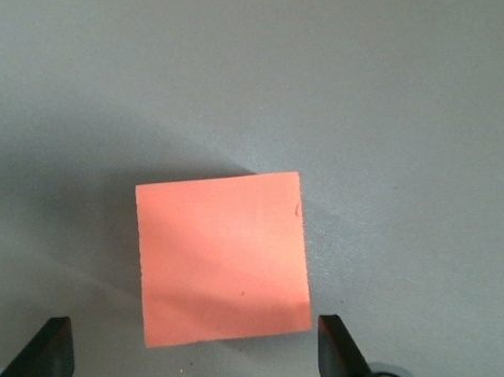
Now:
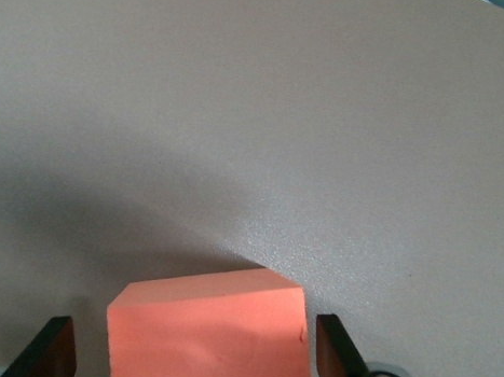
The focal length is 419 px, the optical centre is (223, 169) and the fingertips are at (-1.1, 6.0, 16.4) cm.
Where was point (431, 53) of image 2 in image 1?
out of view
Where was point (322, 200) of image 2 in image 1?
[318, 122]
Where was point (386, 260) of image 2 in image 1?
[375, 174]
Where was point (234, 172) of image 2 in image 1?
[240, 97]
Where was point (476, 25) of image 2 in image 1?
out of view
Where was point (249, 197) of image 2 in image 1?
[253, 118]
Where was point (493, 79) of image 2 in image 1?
[476, 14]
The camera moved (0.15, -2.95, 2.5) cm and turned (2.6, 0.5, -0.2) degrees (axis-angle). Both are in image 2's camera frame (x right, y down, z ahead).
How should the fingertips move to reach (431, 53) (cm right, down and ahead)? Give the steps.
Match in image 1: out of view, so can't triangulate
Depth ≈ 21.1 cm
Right of the camera = (x − centre x) × depth / focal length = (431 − 223) × 21.1 / 419 = 10.5 cm
Down from the camera = (y − centre y) × depth / focal length = (53 − 169) × 21.1 / 419 = -5.8 cm
From the fingertips = (right, down, depth) − fingertips = (10.5, -5.8, 21.1) − (-1.1, 6.0, 16.4) = (11.6, -11.8, 4.7) cm
Between the fingers? no
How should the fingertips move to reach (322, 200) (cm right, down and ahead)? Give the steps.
Match in image 1: (318, 122)
Lens distortion: small
Corrected for the turn = (318, 122) rotated by (-2.6, -0.5, 0.2) degrees = (314, 142)
Parallax in y = 142 − 200 = -58 px
Pixels from centre = 142 − 169 = -27 px
Depth = (focal length × move down − pixels from centre × move ahead) / parallax = (419 × (-2.95) − (-27) × 2.5) / (-58) = (-1236.05 − (-67.5)) / (-58) = -1168.55 / (-58) = 20.1 cm
Right of the camera = (x − centre x) × depth / focal length = (322 − 223) × 20.1 / 419 = 4.7 cm
Down from the camera = (y − centre y) × depth / focal length = (200 − 169) × 20.1 / 419 = 1.5 cm
From the fingertips = (right, down, depth) − fingertips = (4.7, 1.5, 20.1) − (-1.1, 6.0, 16.4) = (5.8, -4.5, 3.7) cm
Between the fingers? no
